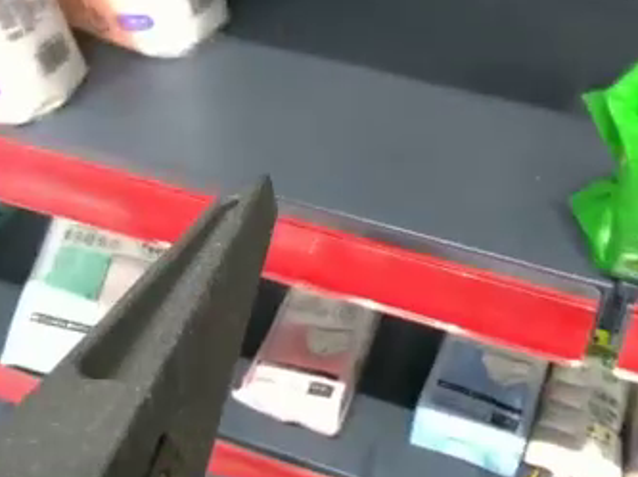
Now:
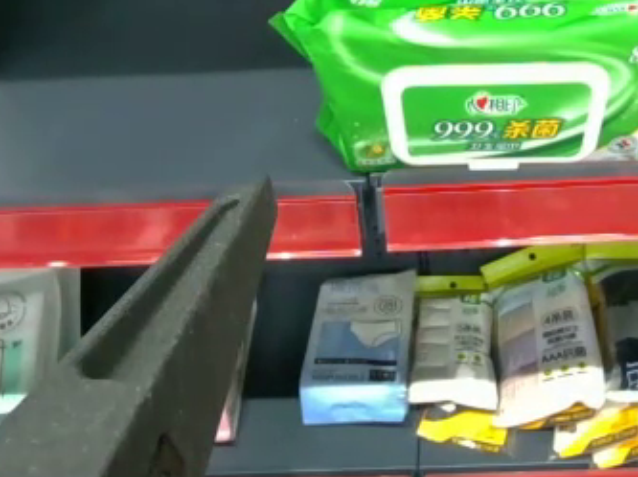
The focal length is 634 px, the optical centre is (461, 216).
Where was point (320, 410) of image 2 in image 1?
[431, 436]
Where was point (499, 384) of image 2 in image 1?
[625, 472]
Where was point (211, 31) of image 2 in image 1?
[453, 34]
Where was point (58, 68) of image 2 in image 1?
[292, 38]
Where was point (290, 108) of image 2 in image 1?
[531, 159]
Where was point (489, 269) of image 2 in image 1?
out of view
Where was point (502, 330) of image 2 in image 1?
out of view
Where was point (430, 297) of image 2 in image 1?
hidden
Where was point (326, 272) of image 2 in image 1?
hidden
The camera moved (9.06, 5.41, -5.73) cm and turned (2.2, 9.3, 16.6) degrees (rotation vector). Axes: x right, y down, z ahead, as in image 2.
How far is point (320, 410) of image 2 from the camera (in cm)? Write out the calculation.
Match in image 1: (431, 436)
Lens distortion: small
Without the rotation = (431, 436) rotated by (-2.2, -9.3, -16.6) degrees = (397, 481)
Shift in x = 397 - 320 = 77 px
Pixels from centre = 397 - 461 = -64 px
Depth = (focal length * move right - pixels from centre * move ahead) / shift = (634 * 9.06 - (-64) * (-5.73)) / 77 = (5744.04 - 366.72) / 77 = 5377.32 / 77 = 69.8 cm
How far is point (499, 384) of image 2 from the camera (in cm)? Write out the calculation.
Match in image 1: (625, 472)
Lens distortion: small
Without the rotation = (625, 472) rotated by (-2.2, -9.3, -16.6) degrees = (589, 448)
Shift in x = 589 - 499 = 90 px
Pixels from centre = 589 - 461 = 128 px
Depth = (focal length * move right - pixels from centre * move ahead) / shift = (634 * 9.06 - 128 * (-5.73)) / 90 = (5744.04 - (-733.44)) / 90 = 6477.48 / 90 = 72.0 cm
